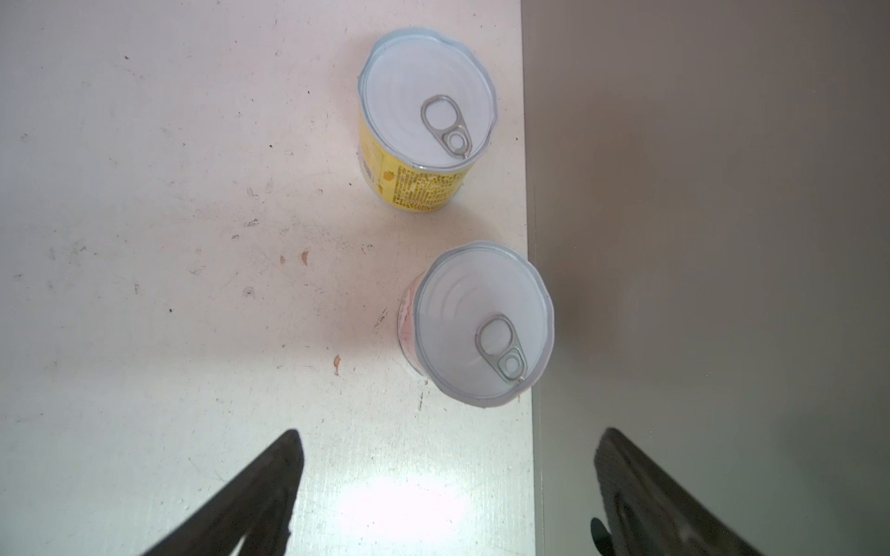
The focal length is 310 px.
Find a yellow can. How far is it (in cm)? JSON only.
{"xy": [428, 101], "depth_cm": 16.0}
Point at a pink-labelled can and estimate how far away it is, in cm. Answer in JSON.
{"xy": [477, 306], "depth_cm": 15.3}
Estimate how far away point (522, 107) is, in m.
0.251
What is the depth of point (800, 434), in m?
0.086
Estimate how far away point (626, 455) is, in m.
0.081
